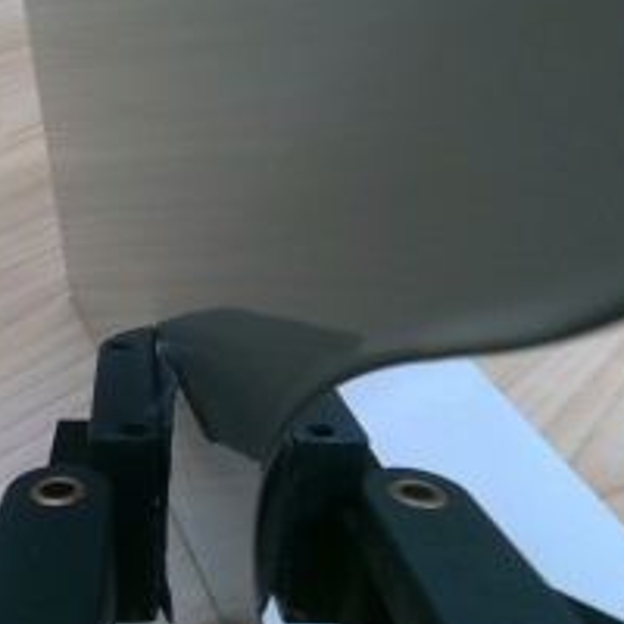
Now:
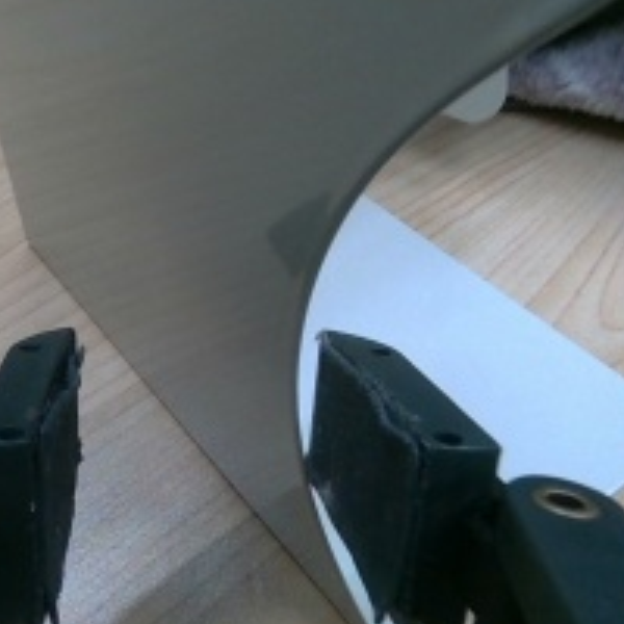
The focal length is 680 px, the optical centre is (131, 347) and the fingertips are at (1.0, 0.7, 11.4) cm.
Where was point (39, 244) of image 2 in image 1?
[80, 297]
